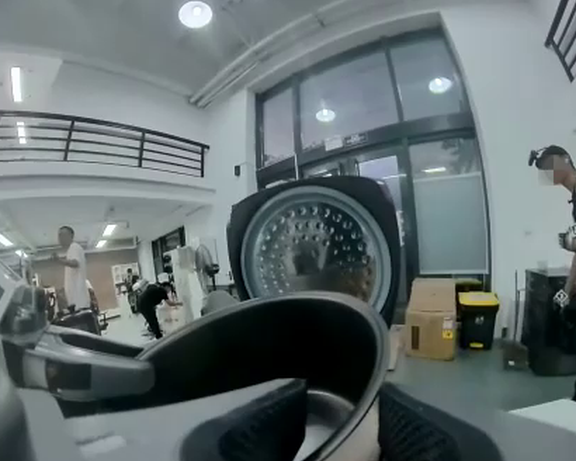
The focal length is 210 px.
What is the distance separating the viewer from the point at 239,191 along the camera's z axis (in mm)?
3949

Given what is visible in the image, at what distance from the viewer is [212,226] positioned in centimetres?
441.2

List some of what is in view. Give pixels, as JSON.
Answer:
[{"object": "pot wall", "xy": [337, 402]}]

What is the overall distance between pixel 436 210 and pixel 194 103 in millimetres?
5170

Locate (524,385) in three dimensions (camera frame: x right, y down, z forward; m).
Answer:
(1.694, 1.070, 0.647)

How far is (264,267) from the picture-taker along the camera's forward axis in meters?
0.334

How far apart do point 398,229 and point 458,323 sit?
217.4cm

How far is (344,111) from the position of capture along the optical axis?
120.83 inches

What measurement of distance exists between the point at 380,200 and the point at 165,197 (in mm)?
4103

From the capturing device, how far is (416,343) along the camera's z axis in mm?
1503

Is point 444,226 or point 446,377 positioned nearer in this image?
point 446,377

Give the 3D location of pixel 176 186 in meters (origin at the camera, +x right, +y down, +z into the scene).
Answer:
(-2.010, -0.833, 3.861)

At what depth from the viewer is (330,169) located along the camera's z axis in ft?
10.352

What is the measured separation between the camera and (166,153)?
13.118 ft

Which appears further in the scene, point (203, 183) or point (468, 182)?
point (203, 183)

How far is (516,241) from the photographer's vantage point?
4.573ft

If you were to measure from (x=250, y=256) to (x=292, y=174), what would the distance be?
11.108 ft

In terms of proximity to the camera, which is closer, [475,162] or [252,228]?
[252,228]
